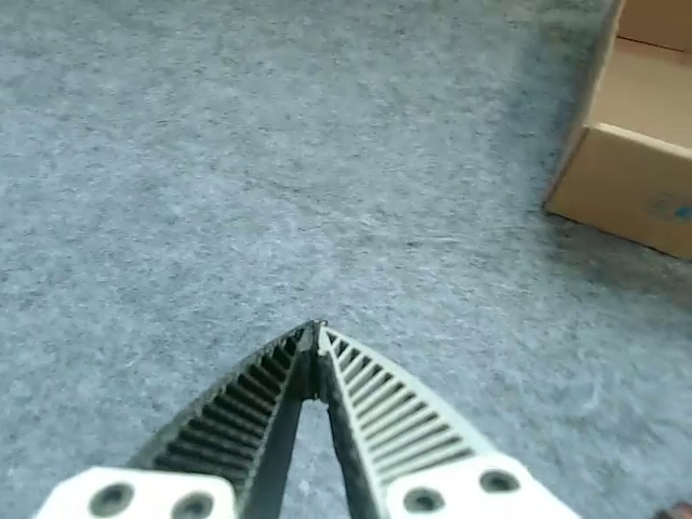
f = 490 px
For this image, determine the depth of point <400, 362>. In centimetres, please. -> Depth: 18.3 cm.
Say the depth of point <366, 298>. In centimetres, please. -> I'd estimate 19.7 cm.
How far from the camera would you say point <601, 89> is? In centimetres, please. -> Somewhere near 25.1 cm.
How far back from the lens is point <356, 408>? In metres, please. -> Its depth is about 0.098 m.
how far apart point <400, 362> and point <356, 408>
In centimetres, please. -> approx 8.8 cm
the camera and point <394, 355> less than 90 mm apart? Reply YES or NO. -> NO
